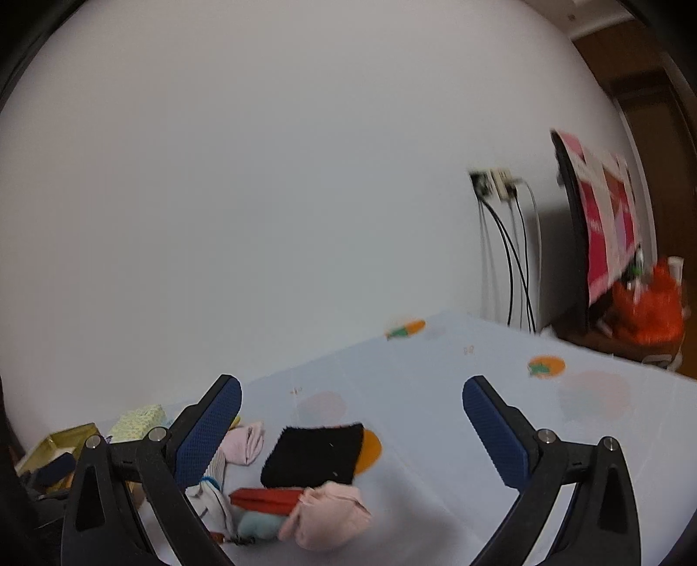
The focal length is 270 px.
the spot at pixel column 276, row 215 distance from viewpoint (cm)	44.3
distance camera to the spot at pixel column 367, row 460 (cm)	21.8
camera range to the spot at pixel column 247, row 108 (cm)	39.0
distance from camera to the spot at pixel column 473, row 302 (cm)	59.8
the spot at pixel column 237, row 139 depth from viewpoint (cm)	39.7
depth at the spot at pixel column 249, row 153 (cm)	40.9
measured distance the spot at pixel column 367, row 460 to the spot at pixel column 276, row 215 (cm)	40.1
